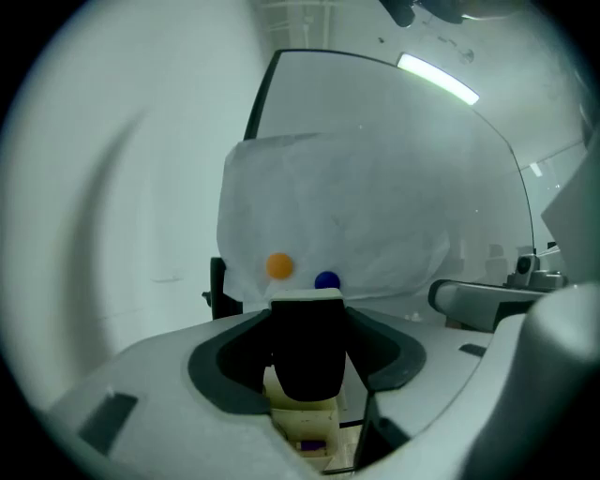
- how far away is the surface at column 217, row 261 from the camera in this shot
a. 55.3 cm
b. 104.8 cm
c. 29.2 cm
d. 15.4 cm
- d
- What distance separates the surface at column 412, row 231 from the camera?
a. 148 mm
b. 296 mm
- a
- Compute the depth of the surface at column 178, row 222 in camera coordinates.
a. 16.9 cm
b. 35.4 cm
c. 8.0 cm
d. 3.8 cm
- b
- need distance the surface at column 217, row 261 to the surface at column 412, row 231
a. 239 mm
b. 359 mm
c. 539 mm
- a
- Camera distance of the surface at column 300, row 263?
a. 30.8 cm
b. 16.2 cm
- b
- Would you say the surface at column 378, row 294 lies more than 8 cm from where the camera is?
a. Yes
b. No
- a
